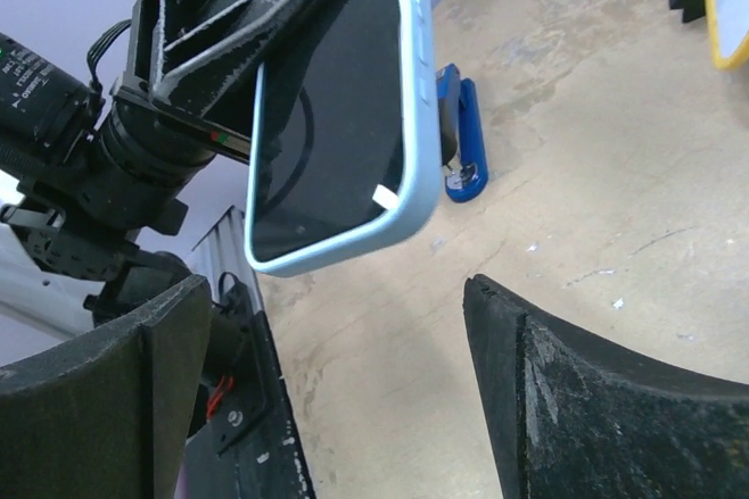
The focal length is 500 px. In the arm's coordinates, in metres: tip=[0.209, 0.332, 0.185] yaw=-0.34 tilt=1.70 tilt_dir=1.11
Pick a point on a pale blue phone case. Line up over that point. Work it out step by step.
Pale blue phone case: pixel (398, 223)
Going straight down, the gripper lands at: (337, 284)
Error right in the picture: about 0.036 m
Error up in the picture: about -0.014 m, after correcting for the viewing angle (in raw pixels, the point is above the landing spot)
Picture right, in the arm's axes = (cos(yaw), sin(yaw)) = (cos(-0.34), sin(-0.34)) = (0.943, -0.333)
Picture up, in the arm's axes = (-sin(yaw), cos(yaw)) = (0.333, 0.943)
Move = error right * picture right + error up * picture up = 0.036 * (0.943, -0.333) + (-0.014) * (0.333, 0.943) = (0.029, -0.025) m
Goal = tip + move = (0.209, 0.332) + (0.029, -0.025) = (0.238, 0.307) m
Distance to move = sqrt(0.029^2 + (-0.025)^2) = 0.038 m
Already lined up (within 0.02 m)? 0.038 >= 0.02, so no
